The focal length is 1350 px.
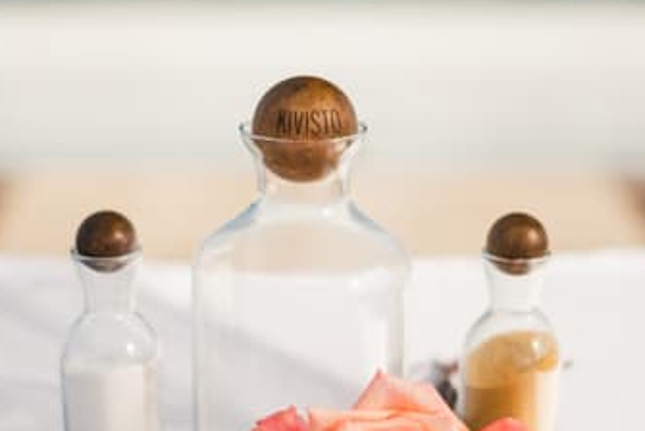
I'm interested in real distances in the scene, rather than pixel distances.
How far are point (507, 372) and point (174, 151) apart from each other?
9.65 ft

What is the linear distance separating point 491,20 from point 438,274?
2.61 m

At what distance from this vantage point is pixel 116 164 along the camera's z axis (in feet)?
11.8

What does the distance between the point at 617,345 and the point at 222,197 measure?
2250 millimetres

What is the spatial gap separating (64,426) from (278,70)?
9.84ft

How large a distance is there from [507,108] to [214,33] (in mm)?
843

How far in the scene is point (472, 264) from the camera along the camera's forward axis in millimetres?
1246

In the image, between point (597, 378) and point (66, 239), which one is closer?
point (597, 378)

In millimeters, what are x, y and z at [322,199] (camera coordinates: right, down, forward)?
(0, -10, 816)

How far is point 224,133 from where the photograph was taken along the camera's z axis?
3.75 meters

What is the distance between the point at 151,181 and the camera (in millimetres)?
3438

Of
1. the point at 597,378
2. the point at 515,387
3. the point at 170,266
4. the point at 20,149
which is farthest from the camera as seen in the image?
the point at 20,149

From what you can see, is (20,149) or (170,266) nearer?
(170,266)

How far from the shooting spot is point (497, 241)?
0.80 metres

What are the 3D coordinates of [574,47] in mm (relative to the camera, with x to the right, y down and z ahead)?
(697, -466, 3761)

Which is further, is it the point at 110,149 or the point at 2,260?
the point at 110,149

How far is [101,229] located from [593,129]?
3109mm

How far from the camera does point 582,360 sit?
1053mm

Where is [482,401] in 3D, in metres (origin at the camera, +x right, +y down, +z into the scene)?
(0.10, 0.11, 0.83)

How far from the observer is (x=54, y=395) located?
99cm

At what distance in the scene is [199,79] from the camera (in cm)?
380

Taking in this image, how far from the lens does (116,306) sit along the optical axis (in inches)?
32.3

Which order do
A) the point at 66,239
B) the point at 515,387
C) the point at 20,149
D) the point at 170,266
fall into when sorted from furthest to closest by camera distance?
the point at 20,149 > the point at 66,239 > the point at 170,266 > the point at 515,387
